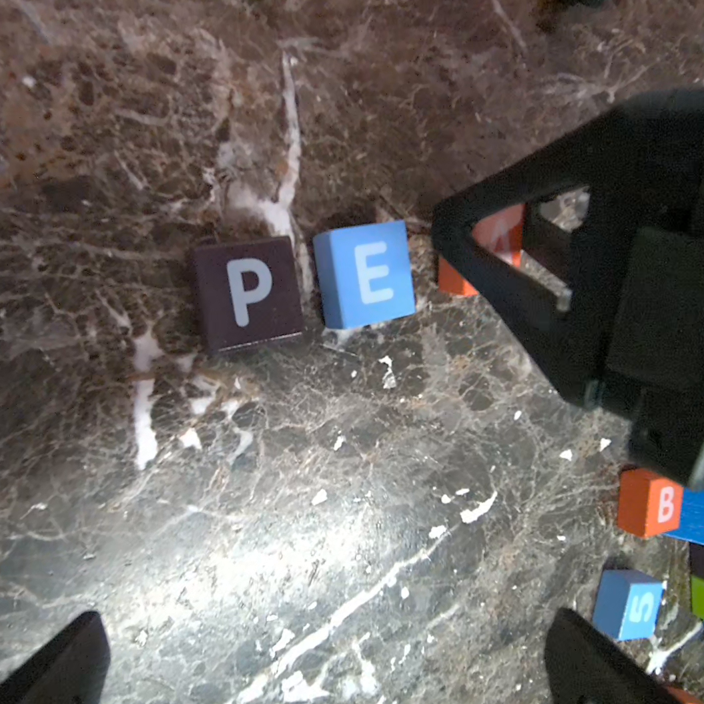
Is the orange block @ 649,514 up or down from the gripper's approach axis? Down.
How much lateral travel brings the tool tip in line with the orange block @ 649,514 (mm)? 167 mm to the right.
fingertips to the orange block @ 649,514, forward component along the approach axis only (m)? 0.115 m.
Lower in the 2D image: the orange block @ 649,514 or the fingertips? The fingertips.
